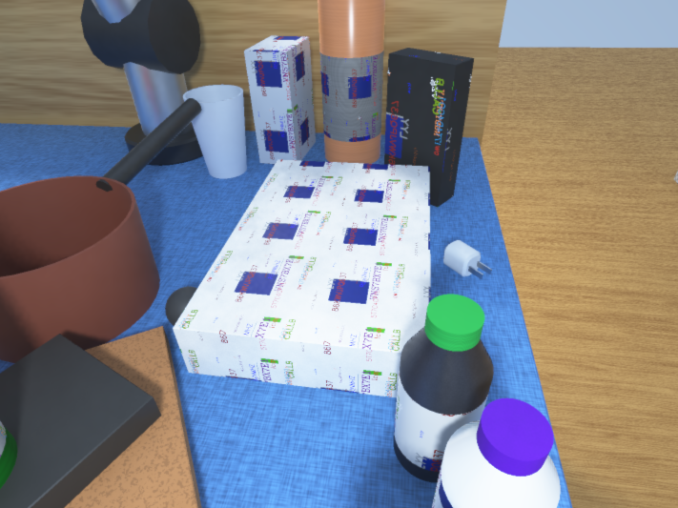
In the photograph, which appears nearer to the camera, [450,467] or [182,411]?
[450,467]

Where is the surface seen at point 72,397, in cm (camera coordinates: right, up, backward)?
(-18.1, -9.8, -29.9)

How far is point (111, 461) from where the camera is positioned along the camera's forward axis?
284mm

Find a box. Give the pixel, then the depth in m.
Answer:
[318,280], 0.374 m

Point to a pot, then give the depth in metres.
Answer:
(51, 233), 0.477 metres

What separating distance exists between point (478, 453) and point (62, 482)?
0.24 metres

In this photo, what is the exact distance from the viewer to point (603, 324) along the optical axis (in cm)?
134.1

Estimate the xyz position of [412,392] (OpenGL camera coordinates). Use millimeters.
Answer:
(42, -78, -249)

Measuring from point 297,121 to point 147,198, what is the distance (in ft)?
0.79

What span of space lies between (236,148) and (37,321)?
1.173 ft

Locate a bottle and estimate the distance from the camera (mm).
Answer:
[441, 383], 236 mm

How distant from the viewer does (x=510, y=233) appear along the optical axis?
1.74 meters

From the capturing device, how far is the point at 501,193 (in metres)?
2.00

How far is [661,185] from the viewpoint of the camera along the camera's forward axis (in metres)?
2.01

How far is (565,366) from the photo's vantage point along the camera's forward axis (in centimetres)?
122.0

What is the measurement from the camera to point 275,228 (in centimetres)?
44.1

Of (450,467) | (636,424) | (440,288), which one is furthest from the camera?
(636,424)

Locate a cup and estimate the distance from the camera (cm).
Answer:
[220, 129], 59.8 cm

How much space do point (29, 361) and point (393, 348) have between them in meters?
0.27

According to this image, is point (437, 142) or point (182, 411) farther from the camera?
point (437, 142)

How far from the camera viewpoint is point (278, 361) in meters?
0.34
